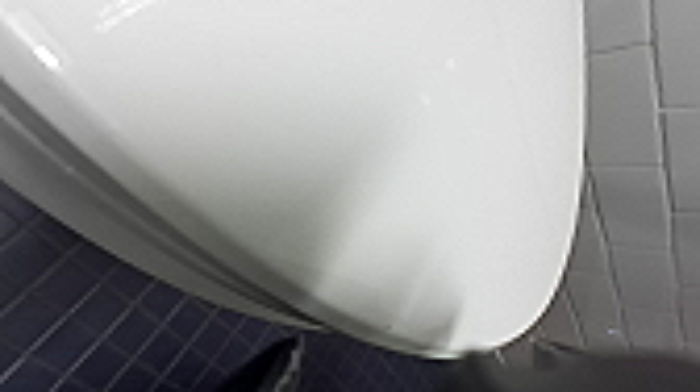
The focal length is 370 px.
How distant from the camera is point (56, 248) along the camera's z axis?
0.448 metres

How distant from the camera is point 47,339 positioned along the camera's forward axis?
17.38 inches

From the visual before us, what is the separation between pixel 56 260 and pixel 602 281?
0.836 m

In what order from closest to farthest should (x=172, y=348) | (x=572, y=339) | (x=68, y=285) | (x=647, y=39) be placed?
(x=647, y=39)
(x=68, y=285)
(x=172, y=348)
(x=572, y=339)

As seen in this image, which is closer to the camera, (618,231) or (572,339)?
(618,231)

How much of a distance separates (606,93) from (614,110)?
25 millimetres

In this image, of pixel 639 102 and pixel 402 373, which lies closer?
pixel 639 102

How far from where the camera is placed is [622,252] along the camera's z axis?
59.1 cm

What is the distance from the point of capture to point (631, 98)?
0.429 m

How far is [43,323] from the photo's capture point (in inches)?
17.29

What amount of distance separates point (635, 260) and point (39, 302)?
2.747ft

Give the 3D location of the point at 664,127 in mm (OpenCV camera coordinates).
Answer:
(373, -92, 432)

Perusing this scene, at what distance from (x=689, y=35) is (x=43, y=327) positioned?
766mm

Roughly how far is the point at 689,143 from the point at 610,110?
3.61 inches

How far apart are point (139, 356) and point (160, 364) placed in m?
0.034

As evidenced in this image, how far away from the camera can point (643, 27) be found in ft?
1.244

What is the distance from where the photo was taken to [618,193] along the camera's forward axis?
52.3 centimetres

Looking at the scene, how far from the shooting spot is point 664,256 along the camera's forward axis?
0.555m

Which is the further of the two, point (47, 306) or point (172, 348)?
point (172, 348)

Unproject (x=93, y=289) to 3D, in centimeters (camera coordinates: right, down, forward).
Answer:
(-32.1, 10.7, 47.5)

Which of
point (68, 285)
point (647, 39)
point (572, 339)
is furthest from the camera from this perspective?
point (572, 339)

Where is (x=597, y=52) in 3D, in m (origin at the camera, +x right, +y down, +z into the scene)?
(0.283, -0.173, 0.415)

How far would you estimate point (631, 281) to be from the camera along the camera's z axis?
0.624 metres
